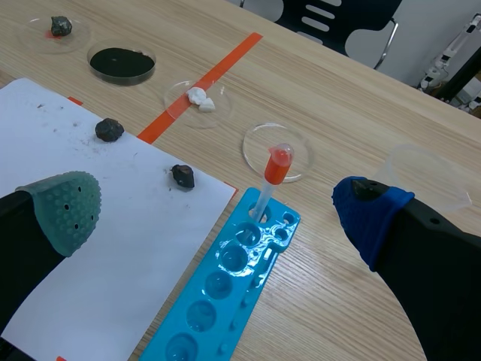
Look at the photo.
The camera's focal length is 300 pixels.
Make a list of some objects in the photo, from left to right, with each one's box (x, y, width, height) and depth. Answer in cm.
- white paper sheet: [0, 79, 234, 282], 23.8 cm
- clear petri dish: [17, 17, 73, 37], 40.4 cm
- black rock: [51, 16, 21, 20], 40.2 cm
- petri dish with black powder: [87, 39, 69, 47], 40.3 cm
- black rock: [95, 118, 29, 24], 31.9 cm
- blue test tube rack: [140, 188, 160, 173], 18.9 cm
- clear petri dish: [161, 80, 71, 49], 37.7 cm
- black rock: [171, 165, 24, 24], 30.4 cm
- white chunk: [186, 87, 21, 18], 38.3 cm
- white chunk: [199, 98, 17, 14], 38.2 cm
- clear petri dish: [242, 123, 73, 60], 37.6 cm
- tube with orange cap: [251, 144, 43, 78], 15.9 cm
- black chair: [275, 0, 127, 69], 100.3 cm
- clear plastic container: [372, 144, 99, 70], 28.6 cm

